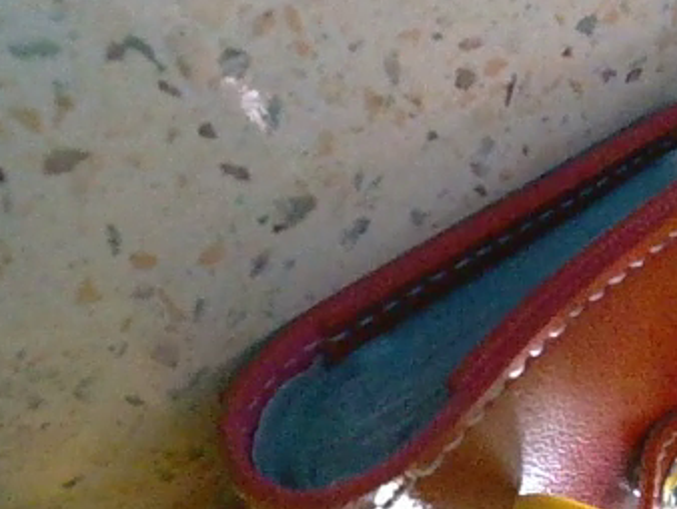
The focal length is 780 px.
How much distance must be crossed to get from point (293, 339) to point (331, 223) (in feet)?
0.039

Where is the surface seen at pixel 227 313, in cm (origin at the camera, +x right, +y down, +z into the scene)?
(-1.0, 0.5, 7.1)

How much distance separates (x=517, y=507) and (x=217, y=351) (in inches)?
1.46

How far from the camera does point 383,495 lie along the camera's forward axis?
6.8 cm

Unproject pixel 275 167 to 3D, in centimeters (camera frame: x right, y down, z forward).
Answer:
(-0.5, -0.7, 6.5)

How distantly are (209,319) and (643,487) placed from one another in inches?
2.79

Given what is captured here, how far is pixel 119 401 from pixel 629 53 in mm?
64

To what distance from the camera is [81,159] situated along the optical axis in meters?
0.055

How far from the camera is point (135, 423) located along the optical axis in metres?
0.071

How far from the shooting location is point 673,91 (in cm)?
9.4

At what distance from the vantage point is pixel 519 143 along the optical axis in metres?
0.082

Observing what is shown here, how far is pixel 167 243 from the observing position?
6.3 cm

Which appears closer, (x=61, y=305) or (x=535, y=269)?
(x=61, y=305)

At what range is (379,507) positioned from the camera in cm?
6.8

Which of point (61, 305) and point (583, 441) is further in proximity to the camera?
point (583, 441)

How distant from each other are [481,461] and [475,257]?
0.068 feet

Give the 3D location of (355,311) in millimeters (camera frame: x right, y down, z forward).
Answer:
(2, 6, 76)

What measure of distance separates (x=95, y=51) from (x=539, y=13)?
0.140 ft

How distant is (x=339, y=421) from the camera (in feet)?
0.242

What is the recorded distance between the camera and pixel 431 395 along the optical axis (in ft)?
0.242
